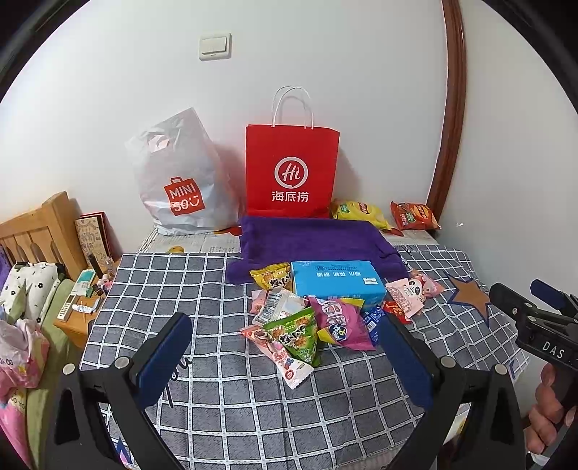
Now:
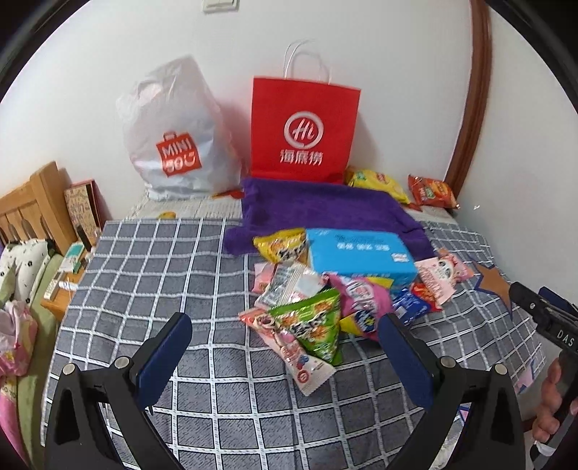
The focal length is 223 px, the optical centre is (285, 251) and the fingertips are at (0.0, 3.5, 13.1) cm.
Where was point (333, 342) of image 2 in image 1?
[312, 348]
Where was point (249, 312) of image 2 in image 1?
[248, 328]
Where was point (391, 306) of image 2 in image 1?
[359, 320]
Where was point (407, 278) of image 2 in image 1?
[377, 297]
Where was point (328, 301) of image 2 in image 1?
[307, 317]
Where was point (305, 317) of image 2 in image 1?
[289, 329]
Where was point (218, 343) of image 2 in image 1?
[224, 351]
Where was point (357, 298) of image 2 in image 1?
[330, 315]
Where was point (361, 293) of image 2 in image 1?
[332, 310]
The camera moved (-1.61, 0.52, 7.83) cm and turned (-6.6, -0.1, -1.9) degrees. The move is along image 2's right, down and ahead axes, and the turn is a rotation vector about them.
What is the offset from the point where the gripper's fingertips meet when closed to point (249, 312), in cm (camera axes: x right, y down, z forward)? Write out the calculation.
Match in image 1: (248, 328)
Lens distortion: too large to triangulate
Depth by eye ≈ 25.4 cm
Right of the camera ≈ -4.3 cm
Down from the camera ≈ 7.2 cm
Offset = (right, down, depth) - fingertips = (-4.3, 7.2, 25.4) - (0.0, 3.5, 13.1) = (-4.3, 3.7, 12.3) cm
Would closing now pinch that exact spot? no
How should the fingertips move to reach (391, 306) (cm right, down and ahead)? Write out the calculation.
Match in image 1: (359, 320)
Lens distortion: too large to triangulate
Depth by eye ≈ 21.5 cm
Right of the camera ≈ 11.4 cm
Down from the camera ≈ 5.9 cm
Offset = (right, down, depth) - fingertips = (11.4, 5.9, 21.5) - (0.0, 3.5, 13.1) = (11.4, 2.4, 8.4) cm
Would closing now pinch that exact spot? no
